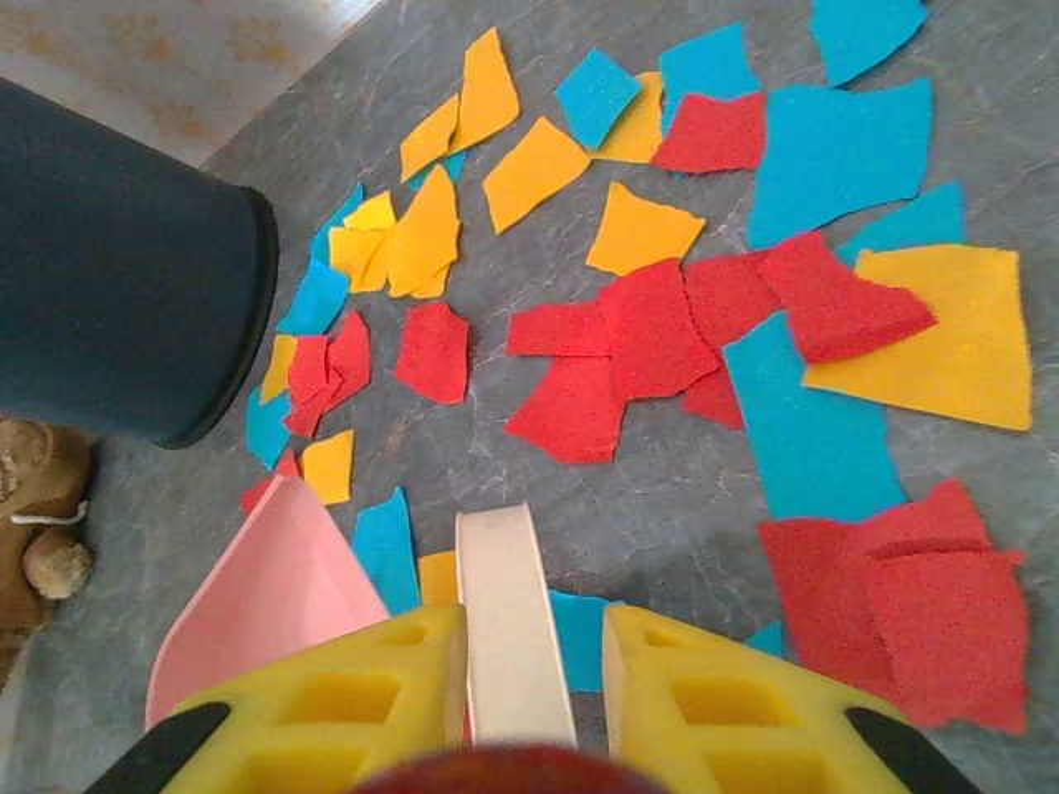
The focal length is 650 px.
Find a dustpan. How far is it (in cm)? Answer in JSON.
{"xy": [288, 588], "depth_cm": 26.5}
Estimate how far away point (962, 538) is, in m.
0.189
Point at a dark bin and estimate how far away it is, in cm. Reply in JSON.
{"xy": [138, 260], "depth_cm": 41.7}
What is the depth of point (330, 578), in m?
0.258
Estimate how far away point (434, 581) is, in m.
0.319
